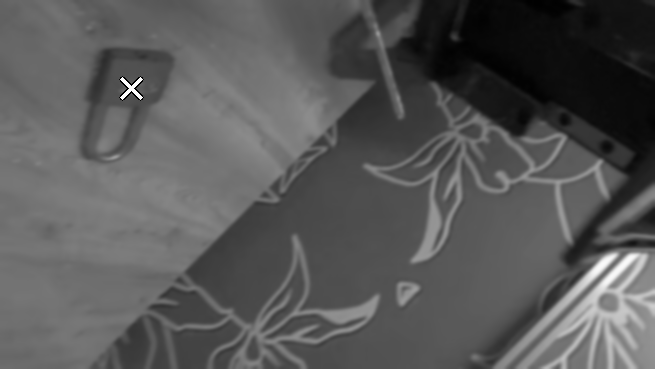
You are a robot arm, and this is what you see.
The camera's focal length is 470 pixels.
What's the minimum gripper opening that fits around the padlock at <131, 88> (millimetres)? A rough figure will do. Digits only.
56

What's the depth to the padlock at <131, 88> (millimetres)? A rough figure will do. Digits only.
399

